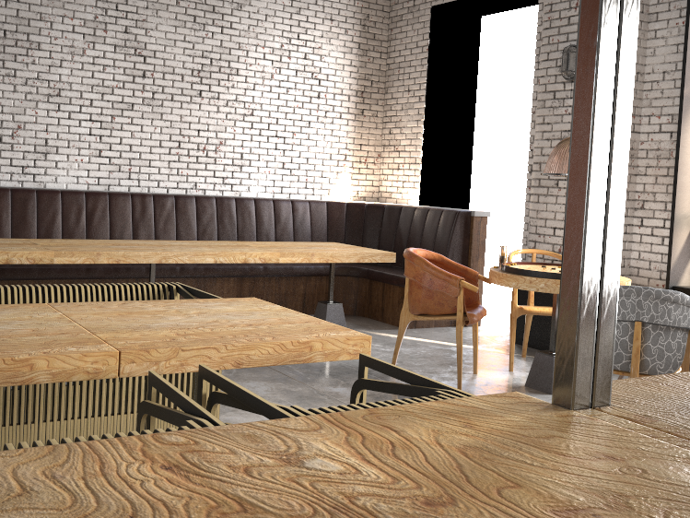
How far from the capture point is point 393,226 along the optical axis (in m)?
8.69

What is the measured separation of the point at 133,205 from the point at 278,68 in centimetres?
237

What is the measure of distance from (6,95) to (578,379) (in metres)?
7.26

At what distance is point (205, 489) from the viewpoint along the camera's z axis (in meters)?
0.79

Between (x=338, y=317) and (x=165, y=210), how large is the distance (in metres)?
1.99

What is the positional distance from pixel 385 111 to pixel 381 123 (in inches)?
5.4

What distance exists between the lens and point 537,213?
7.23 m

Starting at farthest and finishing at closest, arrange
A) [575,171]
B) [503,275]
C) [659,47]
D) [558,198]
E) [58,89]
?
[58,89]
[558,198]
[659,47]
[503,275]
[575,171]

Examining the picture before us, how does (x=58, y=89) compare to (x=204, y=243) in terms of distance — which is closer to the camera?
(x=204, y=243)

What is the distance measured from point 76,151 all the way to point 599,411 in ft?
24.0

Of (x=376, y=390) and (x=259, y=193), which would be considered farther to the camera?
(x=259, y=193)

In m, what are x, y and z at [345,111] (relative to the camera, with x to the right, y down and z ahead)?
(0.00, -1.71, 9.39)

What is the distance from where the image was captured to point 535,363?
5.77 metres

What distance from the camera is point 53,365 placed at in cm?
252

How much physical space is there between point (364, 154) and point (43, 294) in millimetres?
5890

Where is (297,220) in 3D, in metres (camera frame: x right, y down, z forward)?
(-0.51, -0.41, 8.62)

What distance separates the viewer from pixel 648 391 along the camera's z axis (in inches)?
52.1

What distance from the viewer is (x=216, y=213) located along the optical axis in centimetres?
811

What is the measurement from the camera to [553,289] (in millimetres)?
5275

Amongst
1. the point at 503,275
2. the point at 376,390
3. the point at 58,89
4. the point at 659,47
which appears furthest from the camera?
the point at 58,89

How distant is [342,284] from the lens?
27.6 ft

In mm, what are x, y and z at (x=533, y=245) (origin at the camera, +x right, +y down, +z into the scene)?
(1657, -121, 7269)

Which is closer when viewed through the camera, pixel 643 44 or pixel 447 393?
pixel 447 393
